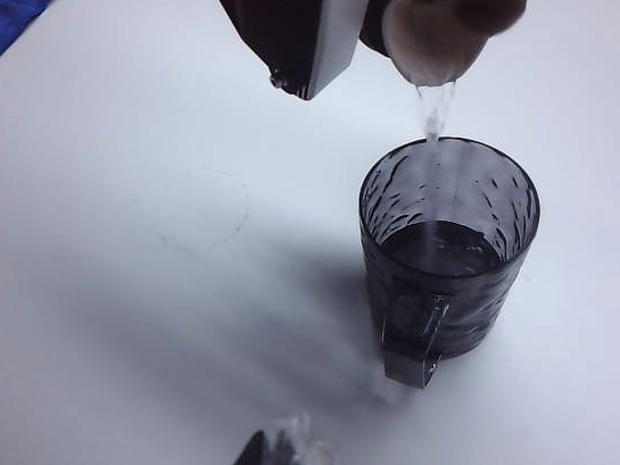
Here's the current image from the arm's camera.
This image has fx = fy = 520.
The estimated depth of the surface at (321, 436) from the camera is 26.8 cm.
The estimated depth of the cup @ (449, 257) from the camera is 28.5 cm.
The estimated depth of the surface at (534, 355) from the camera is 27.7 cm.
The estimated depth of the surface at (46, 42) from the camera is 49.8 cm.
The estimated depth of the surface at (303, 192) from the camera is 35.9 cm.
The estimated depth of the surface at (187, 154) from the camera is 39.3 cm.
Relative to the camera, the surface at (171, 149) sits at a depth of 39.9 cm.
